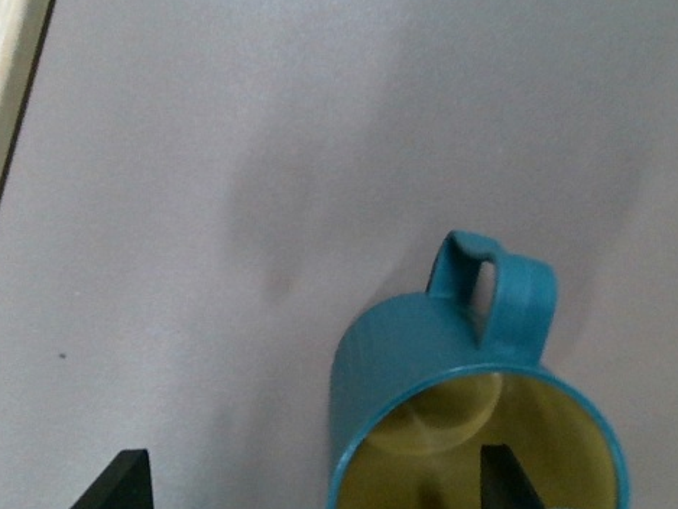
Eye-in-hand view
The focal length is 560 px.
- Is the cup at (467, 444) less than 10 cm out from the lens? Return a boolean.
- false
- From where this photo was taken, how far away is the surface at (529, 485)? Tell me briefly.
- Approximately 12.4 cm.
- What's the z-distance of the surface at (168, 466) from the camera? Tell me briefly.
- 23.6 cm, roughly.
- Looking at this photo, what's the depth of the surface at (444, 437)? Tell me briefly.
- I'd say 22.0 cm.
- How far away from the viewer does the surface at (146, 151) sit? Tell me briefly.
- 21.4 cm.
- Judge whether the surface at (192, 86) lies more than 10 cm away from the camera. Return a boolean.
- true
